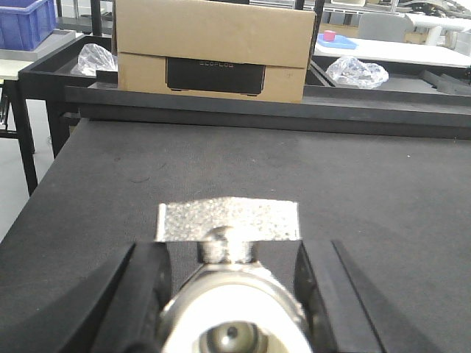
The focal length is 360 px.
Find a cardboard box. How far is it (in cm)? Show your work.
Pixel: (214, 44)
Edge pixels: (117, 43), (309, 55)
Size in pixels = sqrt((309 - 117)^2 + (55 - 43)^2) = 192 px
Actual size: about 44.4 cm
Distance = focal length * actual size / size in pixels = 360 * 44.4 / 192 = 83.2 cm
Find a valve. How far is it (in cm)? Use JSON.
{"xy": [234, 304], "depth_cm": 8.5}
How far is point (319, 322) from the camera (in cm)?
7.8
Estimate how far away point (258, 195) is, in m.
0.673
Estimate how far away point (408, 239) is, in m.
0.610
